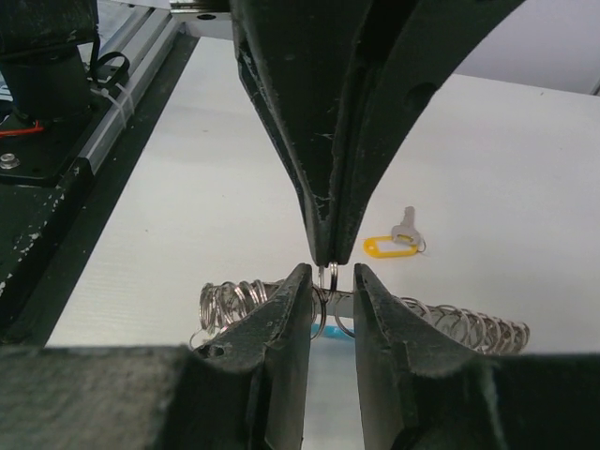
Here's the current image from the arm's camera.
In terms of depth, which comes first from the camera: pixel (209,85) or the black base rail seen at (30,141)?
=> black base rail seen at (30,141)
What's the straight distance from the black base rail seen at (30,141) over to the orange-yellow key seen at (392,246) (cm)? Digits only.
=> 32.9
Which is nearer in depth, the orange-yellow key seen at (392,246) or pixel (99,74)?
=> orange-yellow key seen at (392,246)
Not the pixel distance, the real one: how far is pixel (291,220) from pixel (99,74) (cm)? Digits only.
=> 28.6
